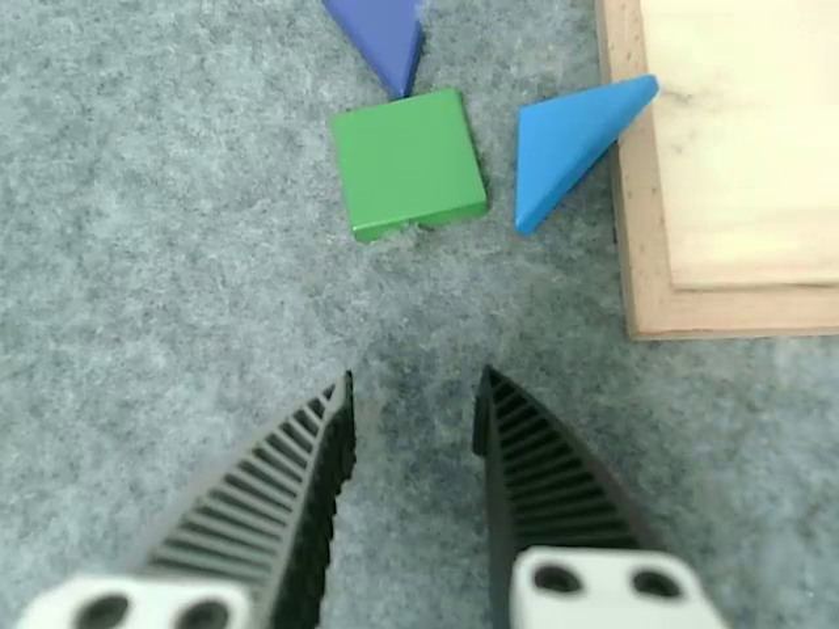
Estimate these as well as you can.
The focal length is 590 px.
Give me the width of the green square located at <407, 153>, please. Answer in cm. about 3.4 centimetres
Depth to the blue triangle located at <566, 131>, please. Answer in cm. about 14.7 centimetres
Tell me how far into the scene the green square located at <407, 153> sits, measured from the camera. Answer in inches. about 6.1 inches
